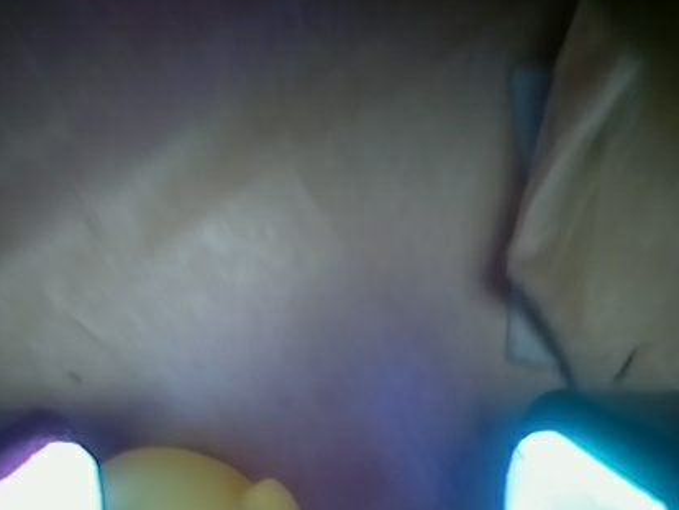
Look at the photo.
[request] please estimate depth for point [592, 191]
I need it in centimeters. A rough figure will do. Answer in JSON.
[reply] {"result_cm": 8}
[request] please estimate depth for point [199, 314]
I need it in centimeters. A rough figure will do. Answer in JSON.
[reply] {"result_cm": 8}
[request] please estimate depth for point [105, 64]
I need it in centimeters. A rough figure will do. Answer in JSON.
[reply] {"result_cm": 7}
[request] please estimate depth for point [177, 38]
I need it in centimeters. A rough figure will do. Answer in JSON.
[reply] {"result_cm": 8}
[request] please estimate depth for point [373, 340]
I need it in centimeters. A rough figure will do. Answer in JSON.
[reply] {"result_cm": 8}
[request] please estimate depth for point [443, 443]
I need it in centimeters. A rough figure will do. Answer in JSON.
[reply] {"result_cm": 8}
